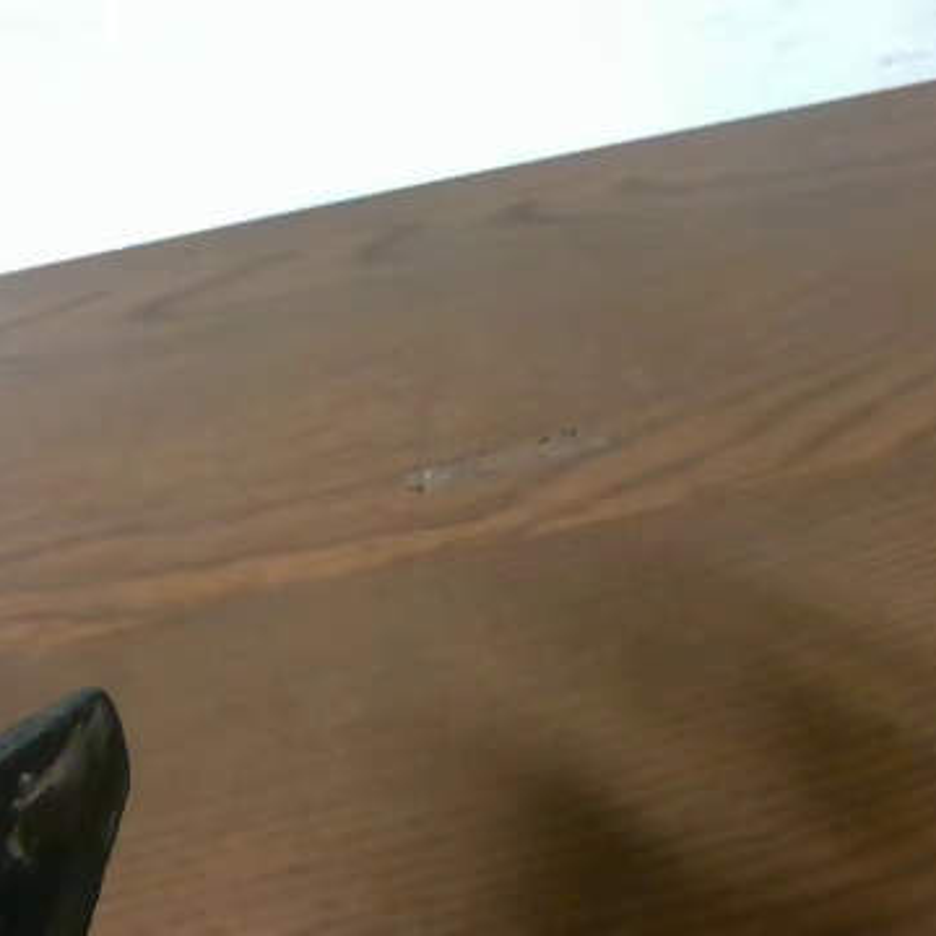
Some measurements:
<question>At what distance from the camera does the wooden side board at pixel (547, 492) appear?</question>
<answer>Roughly 31.4 centimetres.</answer>
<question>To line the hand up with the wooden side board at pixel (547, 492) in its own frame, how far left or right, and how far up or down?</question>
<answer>You'd move 0.5 centimetres right and 6.9 centimetres down.</answer>
